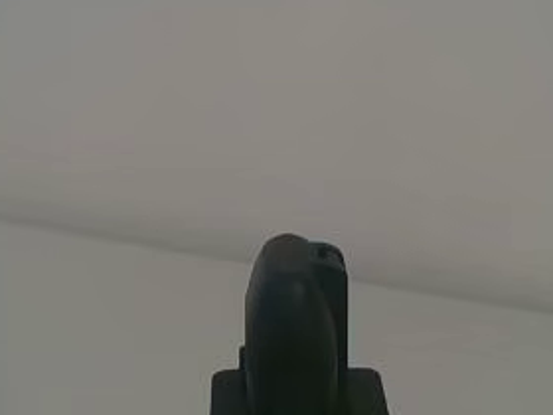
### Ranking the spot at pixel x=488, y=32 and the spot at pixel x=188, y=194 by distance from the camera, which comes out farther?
Of the two, the spot at pixel x=488, y=32 and the spot at pixel x=188, y=194, the farther is the spot at pixel x=188, y=194.

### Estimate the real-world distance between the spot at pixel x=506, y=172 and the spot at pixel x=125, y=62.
distance from the spot at pixel x=506, y=172 to the spot at pixel x=125, y=62 is roughly 26.7 centimetres

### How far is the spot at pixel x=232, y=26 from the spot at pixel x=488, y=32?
The estimated distance from the spot at pixel x=488, y=32 to the spot at pixel x=232, y=26 is 16.1 centimetres.

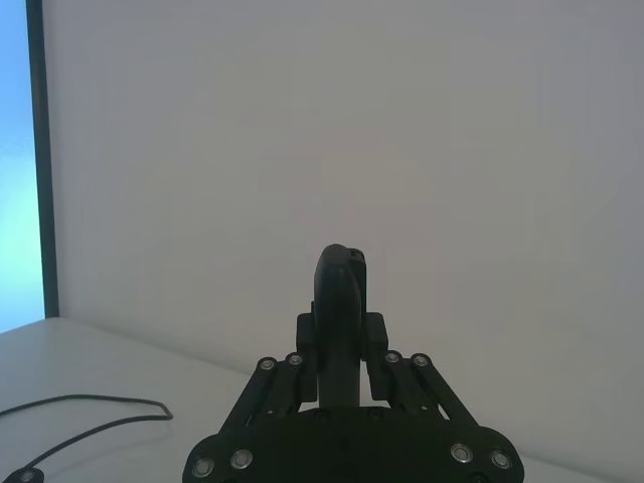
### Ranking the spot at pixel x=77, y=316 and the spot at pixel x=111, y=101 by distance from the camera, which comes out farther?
Of the two, the spot at pixel x=77, y=316 and the spot at pixel x=111, y=101, the farther is the spot at pixel x=77, y=316.

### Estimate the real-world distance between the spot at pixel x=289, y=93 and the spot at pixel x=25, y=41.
distance from the spot at pixel x=289, y=93 to the spot at pixel x=25, y=41 is roughly 51.0 centimetres

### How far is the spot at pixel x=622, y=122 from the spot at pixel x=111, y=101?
The estimated distance from the spot at pixel x=111, y=101 to the spot at pixel x=622, y=122 is 69.7 centimetres.

